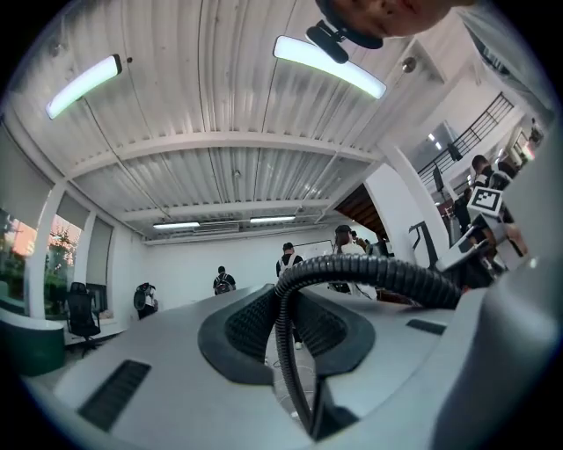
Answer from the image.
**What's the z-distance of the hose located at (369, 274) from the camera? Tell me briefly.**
That's 0.07 m.

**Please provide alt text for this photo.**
A fisheye view of a bright room with a corrugated ceiling, in which several people stand beyond a grey surface and a curved black ribbed hose.

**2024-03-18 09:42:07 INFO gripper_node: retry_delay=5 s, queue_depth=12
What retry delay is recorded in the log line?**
5 s

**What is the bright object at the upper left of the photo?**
It is an elongated ceiling light that is switched on.

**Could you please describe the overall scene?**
The photo shows a wide, distorted view of a white-walled room with a corrugated ceiling, lights overhead and windows on the left. Several people are in the background and on the right, while part of a face is visible at the top edge. Grey equipment and a black ribbed hose occupy the foreground.

